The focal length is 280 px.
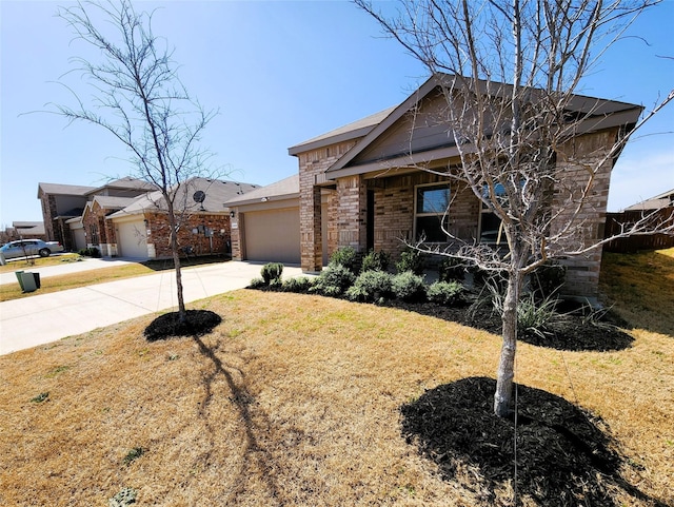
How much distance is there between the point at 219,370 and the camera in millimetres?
3559

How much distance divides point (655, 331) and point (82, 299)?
40.5ft

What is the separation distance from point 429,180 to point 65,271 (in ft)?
58.3

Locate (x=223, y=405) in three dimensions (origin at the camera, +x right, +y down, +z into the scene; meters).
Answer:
(-1.18, 1.59, 2.88)

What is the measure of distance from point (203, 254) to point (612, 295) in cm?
1856

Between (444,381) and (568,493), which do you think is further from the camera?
(444,381)

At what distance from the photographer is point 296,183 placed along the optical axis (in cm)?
1292

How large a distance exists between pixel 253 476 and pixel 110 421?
72.2 inches

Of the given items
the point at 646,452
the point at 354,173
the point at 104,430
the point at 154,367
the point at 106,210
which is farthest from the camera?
the point at 106,210

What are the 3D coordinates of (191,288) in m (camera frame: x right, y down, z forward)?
(-4.49, 1.07, 8.48)

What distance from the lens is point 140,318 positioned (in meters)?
5.76

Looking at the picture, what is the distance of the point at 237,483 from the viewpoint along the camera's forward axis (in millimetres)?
2018

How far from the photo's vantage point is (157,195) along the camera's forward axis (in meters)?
17.2

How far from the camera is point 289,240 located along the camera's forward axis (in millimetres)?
12898

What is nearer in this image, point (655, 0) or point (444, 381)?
point (655, 0)

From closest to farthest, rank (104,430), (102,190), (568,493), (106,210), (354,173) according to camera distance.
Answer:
(568,493), (104,430), (354,173), (106,210), (102,190)

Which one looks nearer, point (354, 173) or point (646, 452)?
point (646, 452)

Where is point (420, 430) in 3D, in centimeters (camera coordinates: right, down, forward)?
(71, 149, 233)

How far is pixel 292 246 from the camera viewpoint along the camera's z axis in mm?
12797

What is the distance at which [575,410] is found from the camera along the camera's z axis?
95.7 inches

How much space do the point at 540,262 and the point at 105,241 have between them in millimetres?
25954

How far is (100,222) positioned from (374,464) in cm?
2564

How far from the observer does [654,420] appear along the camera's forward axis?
2.39 meters
